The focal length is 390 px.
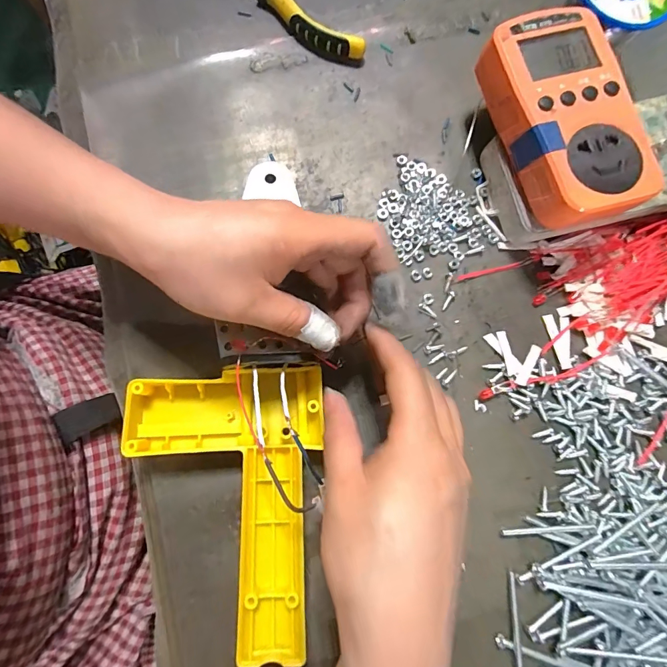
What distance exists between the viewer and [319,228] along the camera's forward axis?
175 millimetres

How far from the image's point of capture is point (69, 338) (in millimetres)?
323

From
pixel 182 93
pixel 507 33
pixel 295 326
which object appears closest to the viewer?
pixel 295 326

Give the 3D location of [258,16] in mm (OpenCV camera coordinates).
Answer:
(-59, -249, 275)

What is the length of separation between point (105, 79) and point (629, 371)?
42.0 cm

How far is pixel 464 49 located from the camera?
290 millimetres

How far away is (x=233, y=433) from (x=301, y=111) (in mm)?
231

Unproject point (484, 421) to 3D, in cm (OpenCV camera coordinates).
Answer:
(9.7, 5.4, 27.4)

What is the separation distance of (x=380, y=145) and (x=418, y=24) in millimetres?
108

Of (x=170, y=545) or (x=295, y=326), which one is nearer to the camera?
(x=295, y=326)

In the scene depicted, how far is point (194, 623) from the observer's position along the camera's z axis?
0.826ft

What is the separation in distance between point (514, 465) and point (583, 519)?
0.050 meters

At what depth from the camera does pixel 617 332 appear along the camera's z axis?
27.6 centimetres

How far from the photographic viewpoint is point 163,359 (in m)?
0.260

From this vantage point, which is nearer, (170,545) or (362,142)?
(170,545)

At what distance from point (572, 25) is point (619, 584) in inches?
13.16

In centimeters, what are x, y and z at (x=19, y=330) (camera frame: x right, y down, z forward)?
(-25.2, -0.5, 29.8)

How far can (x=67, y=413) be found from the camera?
0.911ft

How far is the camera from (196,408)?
253 millimetres

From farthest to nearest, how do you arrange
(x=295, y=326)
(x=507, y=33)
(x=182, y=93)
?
(x=182, y=93) → (x=507, y=33) → (x=295, y=326)

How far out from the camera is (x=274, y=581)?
0.226 m

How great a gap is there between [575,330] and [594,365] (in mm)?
25
